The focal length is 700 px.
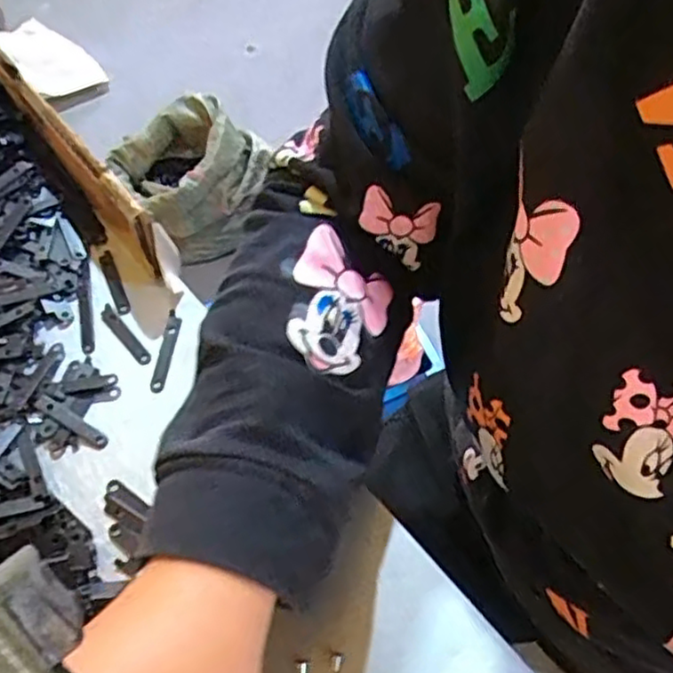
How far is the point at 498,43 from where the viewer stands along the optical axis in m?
0.246

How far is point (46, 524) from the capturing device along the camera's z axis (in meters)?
0.363

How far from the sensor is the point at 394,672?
314 mm

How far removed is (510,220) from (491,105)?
0.153 ft

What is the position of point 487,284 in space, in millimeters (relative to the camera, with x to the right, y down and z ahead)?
(68, -23, 316)

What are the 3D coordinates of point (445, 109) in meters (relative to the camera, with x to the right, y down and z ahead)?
(0.042, -0.088, 0.275)

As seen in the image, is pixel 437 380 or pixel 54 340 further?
pixel 437 380

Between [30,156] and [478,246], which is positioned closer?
[478,246]

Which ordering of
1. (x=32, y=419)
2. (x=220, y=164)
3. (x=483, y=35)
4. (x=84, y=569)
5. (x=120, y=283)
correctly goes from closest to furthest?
(x=483, y=35), (x=84, y=569), (x=32, y=419), (x=120, y=283), (x=220, y=164)

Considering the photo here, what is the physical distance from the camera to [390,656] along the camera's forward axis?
0.318m

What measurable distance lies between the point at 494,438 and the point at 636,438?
0.072 m

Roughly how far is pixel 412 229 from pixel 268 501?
0.458 feet

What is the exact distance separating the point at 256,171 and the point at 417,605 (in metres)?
1.147

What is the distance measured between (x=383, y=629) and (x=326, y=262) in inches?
6.78

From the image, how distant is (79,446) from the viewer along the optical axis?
1.279 feet

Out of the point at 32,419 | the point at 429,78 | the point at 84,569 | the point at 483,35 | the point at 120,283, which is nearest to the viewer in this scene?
the point at 483,35

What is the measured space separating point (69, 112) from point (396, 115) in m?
1.795

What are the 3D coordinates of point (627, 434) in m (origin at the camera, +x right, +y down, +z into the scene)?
(0.112, 0.038, 0.271)

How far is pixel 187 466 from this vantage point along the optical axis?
286 millimetres

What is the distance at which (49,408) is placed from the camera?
1.315 ft

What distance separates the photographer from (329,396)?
0.314m

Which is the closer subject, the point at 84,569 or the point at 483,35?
the point at 483,35

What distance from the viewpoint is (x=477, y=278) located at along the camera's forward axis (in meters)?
0.320
